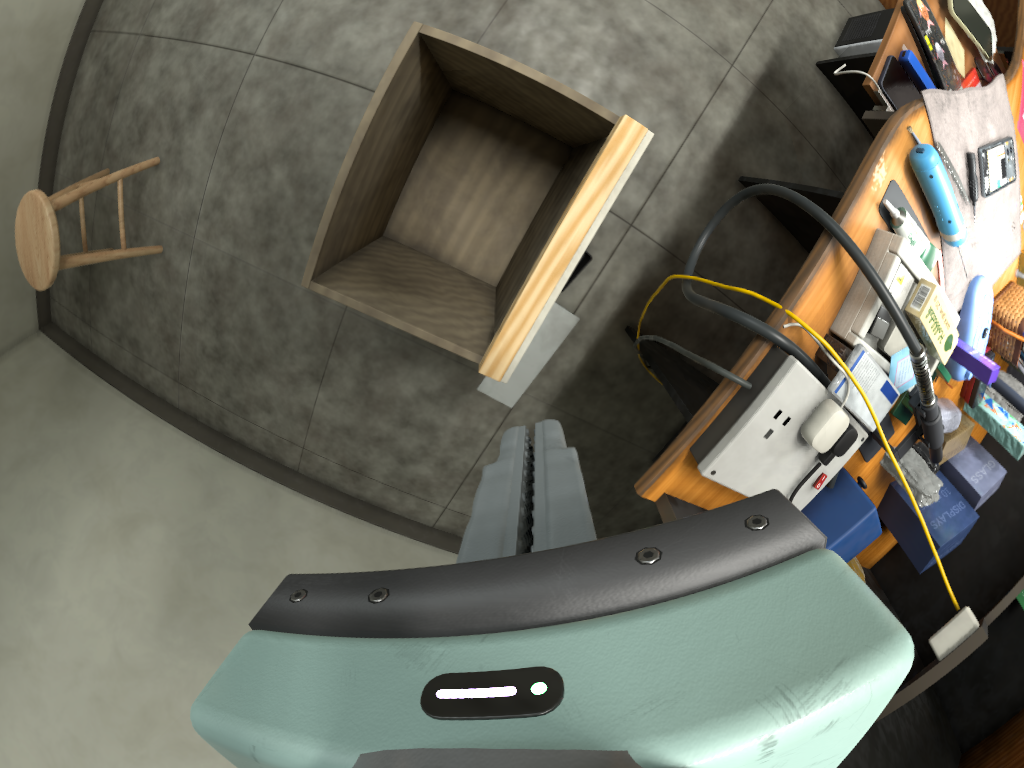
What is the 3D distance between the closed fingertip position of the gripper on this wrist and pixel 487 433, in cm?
116.1

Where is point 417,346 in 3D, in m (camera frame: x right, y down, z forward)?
(-0.281, -0.111, 1.168)

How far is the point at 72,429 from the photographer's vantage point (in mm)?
842

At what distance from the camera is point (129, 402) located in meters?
1.110

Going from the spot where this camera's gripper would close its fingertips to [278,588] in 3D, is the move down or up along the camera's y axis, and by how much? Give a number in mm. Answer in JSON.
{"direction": "down", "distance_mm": 17}

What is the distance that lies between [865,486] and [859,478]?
1.6 centimetres

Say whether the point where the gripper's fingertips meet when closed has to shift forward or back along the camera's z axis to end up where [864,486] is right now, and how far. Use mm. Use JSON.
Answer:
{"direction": "forward", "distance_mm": 231}

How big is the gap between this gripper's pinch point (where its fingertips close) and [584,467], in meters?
1.294

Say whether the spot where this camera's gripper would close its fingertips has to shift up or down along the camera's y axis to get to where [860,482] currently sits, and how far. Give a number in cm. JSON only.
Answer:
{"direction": "down", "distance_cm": 11.5}

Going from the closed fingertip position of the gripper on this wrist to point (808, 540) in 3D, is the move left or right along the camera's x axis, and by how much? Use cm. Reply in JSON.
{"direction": "right", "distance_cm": 3.7}

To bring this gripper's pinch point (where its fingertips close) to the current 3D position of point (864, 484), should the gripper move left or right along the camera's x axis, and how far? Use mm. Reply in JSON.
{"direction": "right", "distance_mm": 503}

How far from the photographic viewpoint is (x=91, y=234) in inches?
33.76

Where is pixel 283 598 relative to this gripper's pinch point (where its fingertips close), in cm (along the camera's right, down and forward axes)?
(-6.1, 1.7, -11.4)

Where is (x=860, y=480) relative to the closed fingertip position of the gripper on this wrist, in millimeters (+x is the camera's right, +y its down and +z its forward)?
(500, 112, 237)

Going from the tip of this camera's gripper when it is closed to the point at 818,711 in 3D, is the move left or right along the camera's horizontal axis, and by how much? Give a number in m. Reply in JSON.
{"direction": "right", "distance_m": 0.022}

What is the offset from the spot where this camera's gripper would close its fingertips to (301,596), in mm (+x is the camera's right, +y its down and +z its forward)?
(-56, 16, -115)

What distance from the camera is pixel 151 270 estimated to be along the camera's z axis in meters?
0.972

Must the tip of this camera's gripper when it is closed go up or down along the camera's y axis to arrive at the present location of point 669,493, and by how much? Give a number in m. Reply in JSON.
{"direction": "down", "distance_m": 0.103}
